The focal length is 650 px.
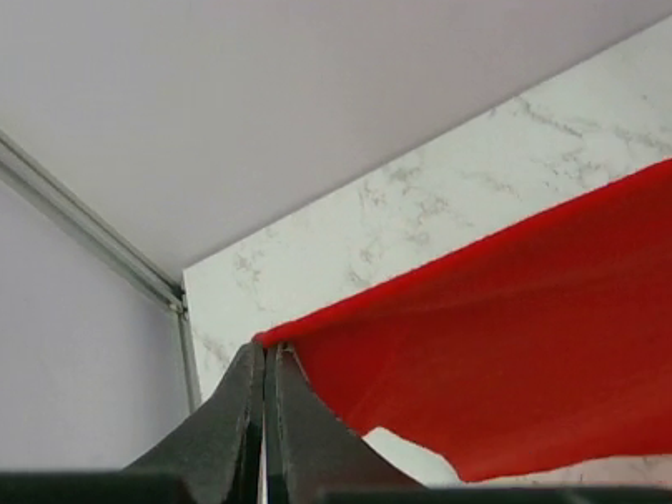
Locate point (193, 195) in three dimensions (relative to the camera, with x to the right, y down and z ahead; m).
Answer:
(-0.175, -0.069, 0.791)

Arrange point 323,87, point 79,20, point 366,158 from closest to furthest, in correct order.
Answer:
point 79,20 → point 323,87 → point 366,158

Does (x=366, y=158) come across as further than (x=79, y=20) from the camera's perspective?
Yes

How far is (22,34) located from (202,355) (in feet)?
1.331

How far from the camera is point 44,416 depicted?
562mm

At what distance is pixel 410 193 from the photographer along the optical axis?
2.601 ft

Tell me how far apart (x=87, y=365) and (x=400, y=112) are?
0.455 metres

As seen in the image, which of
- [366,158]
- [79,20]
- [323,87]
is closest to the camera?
[79,20]

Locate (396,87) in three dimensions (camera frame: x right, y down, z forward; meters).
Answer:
(0.067, -0.186, 0.754)

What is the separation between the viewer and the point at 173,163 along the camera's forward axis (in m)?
0.748

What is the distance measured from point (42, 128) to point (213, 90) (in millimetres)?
186

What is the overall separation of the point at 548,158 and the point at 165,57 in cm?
42.4

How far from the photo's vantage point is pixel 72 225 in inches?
29.09

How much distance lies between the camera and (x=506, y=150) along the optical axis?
77.0cm

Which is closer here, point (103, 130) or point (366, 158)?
point (103, 130)

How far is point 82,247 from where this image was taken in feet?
2.476

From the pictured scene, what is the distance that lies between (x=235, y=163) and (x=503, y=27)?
1.095 feet

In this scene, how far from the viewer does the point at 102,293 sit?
75.6 cm

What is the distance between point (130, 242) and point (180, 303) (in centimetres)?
11.9

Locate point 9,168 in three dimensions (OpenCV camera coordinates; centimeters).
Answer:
(-34.5, -8.8, 65.9)

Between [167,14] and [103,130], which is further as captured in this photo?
[103,130]

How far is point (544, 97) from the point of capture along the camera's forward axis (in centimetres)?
79.0

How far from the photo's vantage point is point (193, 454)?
3.19 inches
